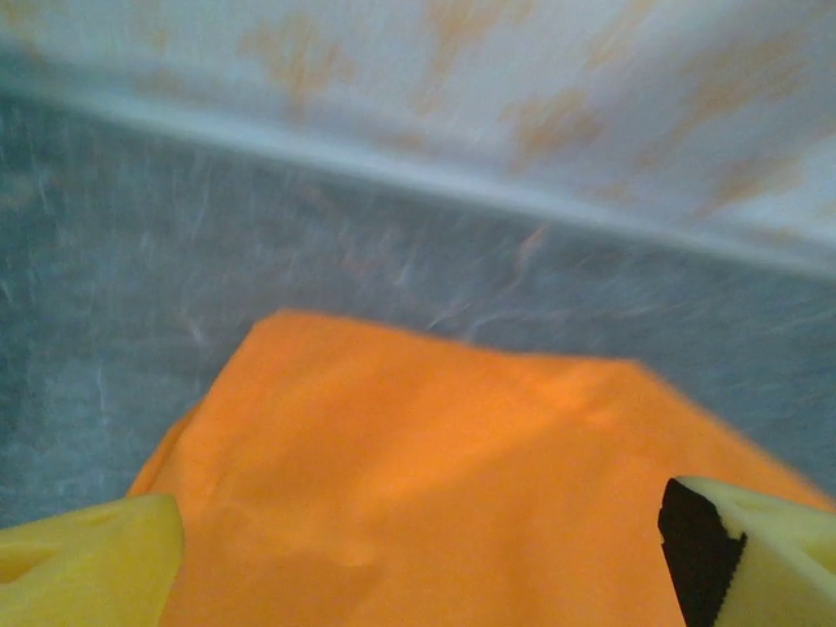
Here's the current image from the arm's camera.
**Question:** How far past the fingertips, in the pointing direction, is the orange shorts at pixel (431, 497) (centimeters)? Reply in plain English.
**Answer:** Along where the gripper points, the separation between its tips and the orange shorts at pixel (431, 497) is 11 centimeters.

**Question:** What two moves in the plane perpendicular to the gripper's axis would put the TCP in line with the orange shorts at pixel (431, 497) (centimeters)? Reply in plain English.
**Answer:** Aligning the claw with the orange shorts at pixel (431, 497) in the tool frame takes 1 centimeter right and 11 centimeters down.

